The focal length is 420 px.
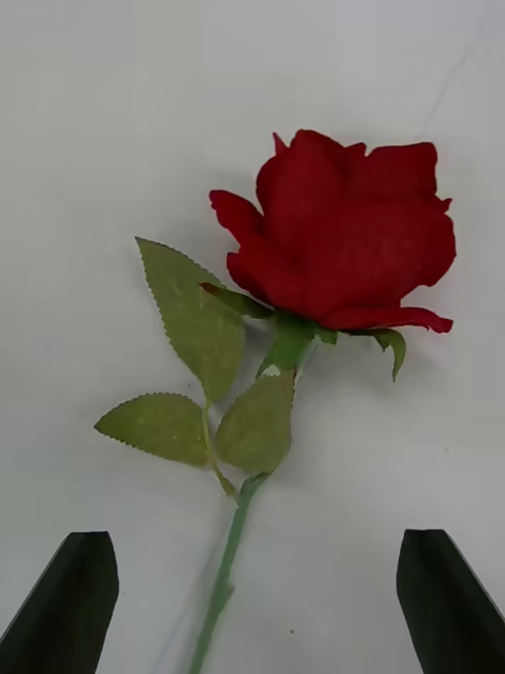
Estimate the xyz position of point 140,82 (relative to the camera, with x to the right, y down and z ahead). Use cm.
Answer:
(-5.0, -12.0, 19.2)

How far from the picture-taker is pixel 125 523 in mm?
199

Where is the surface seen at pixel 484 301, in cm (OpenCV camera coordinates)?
(10.1, -1.6, 17.5)

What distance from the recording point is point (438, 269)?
13.4cm

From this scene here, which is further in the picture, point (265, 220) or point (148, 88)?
point (148, 88)

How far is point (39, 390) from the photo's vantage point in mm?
203

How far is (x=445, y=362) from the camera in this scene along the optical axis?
0.582ft

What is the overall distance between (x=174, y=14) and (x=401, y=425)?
214 mm

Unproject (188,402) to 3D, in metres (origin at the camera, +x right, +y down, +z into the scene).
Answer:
(-0.025, 0.028, 0.181)

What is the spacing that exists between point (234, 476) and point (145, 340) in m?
0.075

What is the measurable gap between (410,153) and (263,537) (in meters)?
0.167

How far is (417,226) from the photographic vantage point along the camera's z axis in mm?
122

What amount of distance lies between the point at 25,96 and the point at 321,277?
179mm

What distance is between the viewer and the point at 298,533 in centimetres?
18.8

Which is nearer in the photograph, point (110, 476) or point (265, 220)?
point (265, 220)

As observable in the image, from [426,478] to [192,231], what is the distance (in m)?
0.152

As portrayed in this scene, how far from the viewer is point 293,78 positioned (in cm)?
18.3

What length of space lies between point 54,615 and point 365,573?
0.493 ft

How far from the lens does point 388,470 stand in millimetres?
182

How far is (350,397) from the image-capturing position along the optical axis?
0.183 m

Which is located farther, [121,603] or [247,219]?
[121,603]
